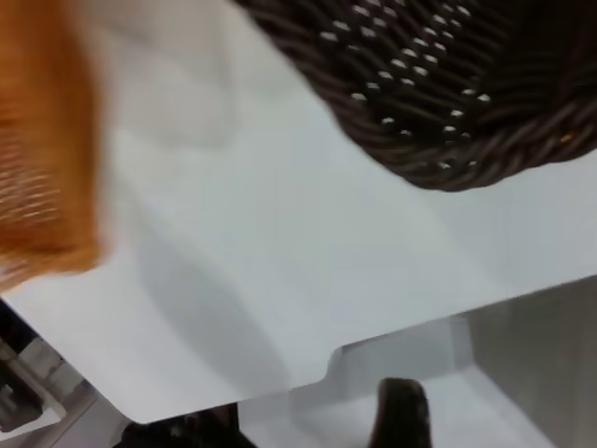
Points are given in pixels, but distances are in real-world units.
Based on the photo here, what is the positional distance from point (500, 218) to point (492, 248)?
0.070ft

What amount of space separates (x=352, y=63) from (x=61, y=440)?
224.2 centimetres

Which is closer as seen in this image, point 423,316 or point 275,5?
point 275,5

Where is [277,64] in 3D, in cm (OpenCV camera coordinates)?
(-1.0, -8.0, 36.9)

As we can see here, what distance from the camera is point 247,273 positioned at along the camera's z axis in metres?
0.508

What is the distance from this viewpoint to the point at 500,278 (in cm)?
37.4

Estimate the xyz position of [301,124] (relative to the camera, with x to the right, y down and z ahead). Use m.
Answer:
(0.002, -0.052, 0.385)

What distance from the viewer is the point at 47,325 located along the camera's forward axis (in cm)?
78.6

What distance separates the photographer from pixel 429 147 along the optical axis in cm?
22.1

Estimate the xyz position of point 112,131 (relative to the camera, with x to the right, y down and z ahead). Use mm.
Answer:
(-122, -61, 488)

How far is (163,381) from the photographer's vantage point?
0.714 meters

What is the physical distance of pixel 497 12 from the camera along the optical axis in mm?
262

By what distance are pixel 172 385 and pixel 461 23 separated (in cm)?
53.5

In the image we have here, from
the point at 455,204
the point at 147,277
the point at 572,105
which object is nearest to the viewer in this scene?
the point at 572,105

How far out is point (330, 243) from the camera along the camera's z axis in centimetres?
43.5

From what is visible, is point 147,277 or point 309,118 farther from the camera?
point 147,277

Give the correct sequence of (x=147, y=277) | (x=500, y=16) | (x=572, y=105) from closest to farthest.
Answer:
(x=572, y=105), (x=500, y=16), (x=147, y=277)

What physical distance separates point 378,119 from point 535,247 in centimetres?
14.7

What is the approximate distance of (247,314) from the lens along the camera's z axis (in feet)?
1.787

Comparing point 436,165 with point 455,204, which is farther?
point 455,204

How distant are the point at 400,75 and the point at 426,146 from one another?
0.117ft

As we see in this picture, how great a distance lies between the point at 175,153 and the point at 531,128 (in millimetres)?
304

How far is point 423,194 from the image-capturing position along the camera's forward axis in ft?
1.204
